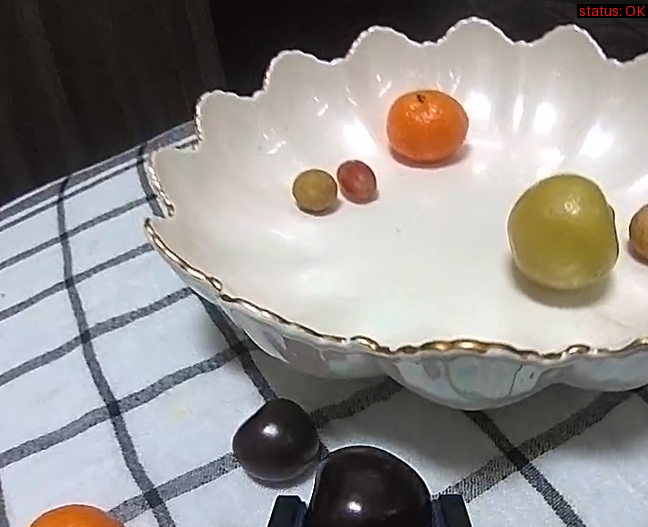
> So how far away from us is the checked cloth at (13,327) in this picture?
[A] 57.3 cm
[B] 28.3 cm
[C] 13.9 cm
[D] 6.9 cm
B
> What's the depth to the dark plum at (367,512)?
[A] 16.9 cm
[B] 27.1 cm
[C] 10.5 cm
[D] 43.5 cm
C
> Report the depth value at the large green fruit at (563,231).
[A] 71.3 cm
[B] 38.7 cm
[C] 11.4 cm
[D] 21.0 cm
D
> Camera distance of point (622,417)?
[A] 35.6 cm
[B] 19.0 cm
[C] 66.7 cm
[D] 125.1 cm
B
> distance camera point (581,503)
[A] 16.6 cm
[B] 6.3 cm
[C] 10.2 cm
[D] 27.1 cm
A
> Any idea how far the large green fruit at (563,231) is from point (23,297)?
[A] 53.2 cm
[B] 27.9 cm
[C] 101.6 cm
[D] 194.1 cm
B
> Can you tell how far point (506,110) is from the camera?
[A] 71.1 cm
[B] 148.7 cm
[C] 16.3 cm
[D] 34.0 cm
D
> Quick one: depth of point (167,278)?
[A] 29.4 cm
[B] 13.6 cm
A
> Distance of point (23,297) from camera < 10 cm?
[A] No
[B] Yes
A
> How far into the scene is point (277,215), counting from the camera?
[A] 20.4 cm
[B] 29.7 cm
B
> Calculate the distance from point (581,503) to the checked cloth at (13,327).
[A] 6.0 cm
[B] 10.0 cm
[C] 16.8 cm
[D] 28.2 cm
D
